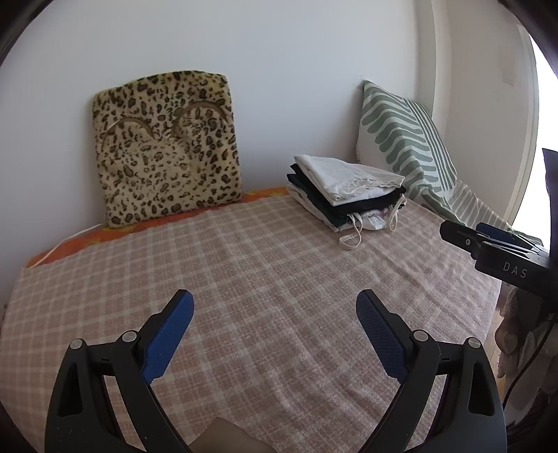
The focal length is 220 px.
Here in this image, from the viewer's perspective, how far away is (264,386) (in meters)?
0.18

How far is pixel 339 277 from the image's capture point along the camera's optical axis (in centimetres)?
32.1

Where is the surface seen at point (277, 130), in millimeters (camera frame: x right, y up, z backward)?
(10, 309, -612)

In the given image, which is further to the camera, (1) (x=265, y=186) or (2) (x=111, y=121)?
(1) (x=265, y=186)

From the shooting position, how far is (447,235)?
0.14 meters

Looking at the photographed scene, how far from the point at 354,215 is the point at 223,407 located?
392mm

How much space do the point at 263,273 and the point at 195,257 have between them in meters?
0.12

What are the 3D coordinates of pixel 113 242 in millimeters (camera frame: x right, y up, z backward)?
(-353, -26, -371)

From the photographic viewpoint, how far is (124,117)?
1.150ft

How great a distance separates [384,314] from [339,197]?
0.34 metres

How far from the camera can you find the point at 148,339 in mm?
64

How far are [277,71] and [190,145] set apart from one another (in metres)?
0.35

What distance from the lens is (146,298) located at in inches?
10.44

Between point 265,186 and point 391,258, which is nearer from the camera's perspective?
point 391,258

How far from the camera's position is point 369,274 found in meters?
0.33

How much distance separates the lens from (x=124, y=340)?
2.37 inches

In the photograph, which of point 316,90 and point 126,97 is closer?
point 126,97

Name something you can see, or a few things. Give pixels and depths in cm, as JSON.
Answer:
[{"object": "green-and-white striped pillow", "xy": [408, 139], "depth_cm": 62.8}, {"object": "leopard-print cushion", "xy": [164, 150], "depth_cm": 42.4}, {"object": "checked bedspread", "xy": [265, 265], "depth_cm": 34.1}]
